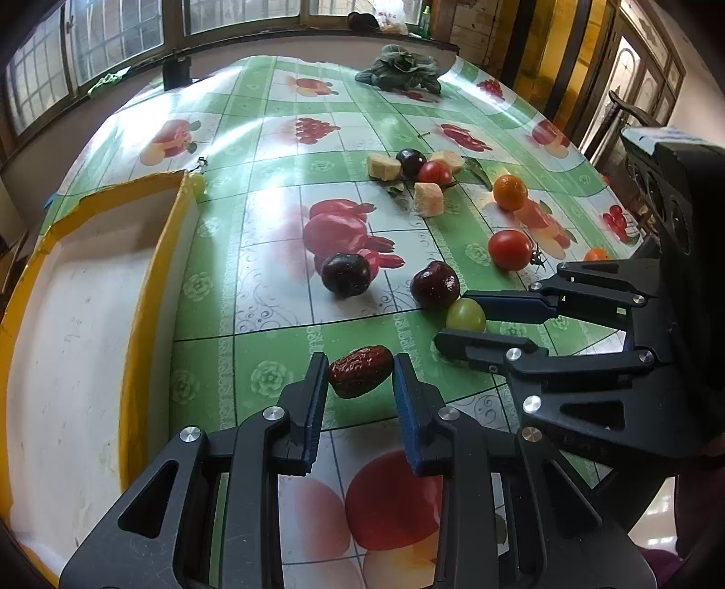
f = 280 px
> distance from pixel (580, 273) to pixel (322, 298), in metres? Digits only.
0.156
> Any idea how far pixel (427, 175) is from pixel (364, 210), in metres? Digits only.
0.066
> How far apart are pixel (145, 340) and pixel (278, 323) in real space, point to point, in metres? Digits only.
0.075
